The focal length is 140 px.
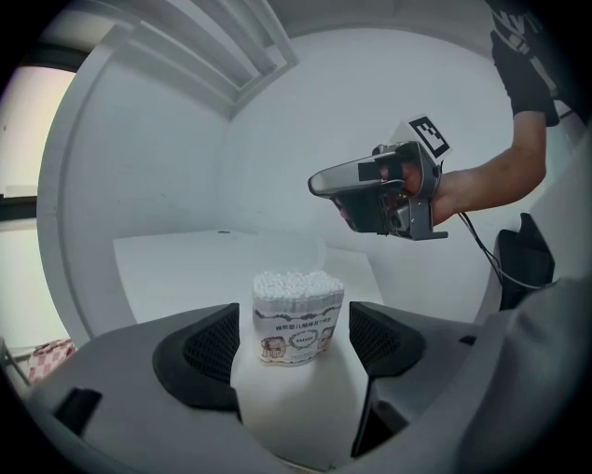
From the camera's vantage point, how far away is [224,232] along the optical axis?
72.4cm

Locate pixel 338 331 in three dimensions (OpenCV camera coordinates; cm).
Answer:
(5.2, 11.6, 15.0)

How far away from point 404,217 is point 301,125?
78.4 centimetres

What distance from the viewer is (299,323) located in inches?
3.36

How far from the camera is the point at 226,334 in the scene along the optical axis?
0.200ft

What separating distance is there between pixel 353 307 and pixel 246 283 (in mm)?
228

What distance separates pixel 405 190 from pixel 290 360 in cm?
21.7

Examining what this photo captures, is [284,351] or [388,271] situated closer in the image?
[284,351]

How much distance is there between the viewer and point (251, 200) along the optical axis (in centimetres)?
81.4

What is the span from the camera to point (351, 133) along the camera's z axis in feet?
1.842

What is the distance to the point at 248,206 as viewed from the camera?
827 mm

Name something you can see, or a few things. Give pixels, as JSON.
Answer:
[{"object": "clear cotton swab container", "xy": [296, 315]}]

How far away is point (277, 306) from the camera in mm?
81

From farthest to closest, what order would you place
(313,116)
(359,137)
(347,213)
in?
(313,116), (359,137), (347,213)

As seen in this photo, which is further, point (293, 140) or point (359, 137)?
point (293, 140)

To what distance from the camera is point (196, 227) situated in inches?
32.60

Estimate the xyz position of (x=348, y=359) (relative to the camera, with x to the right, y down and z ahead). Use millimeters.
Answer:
(51, 122, 108)

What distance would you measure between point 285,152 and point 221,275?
702 mm
